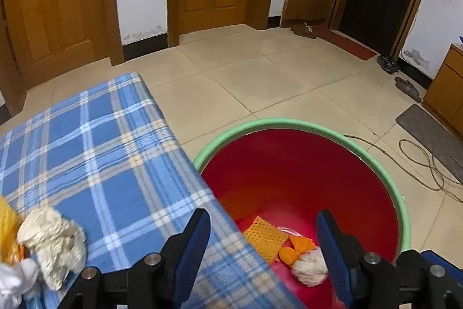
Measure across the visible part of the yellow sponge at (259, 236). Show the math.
Actual size ≈ 7.4 cm
Edge pixels: (246, 229), (279, 249)
Size in the image = √((279 - 246)² + (249 - 229)²) = 39 px
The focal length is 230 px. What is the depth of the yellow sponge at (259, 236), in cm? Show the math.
Depth = focal length · actual size / size in the image = 230 · 7.4 / 39 = 43.6 cm
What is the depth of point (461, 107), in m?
1.230
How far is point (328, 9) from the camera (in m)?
2.287
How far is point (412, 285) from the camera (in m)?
0.057
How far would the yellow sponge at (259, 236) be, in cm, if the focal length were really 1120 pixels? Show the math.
Depth = focal length · actual size / size in the image = 1120 · 7.4 / 39 = 212.5 cm
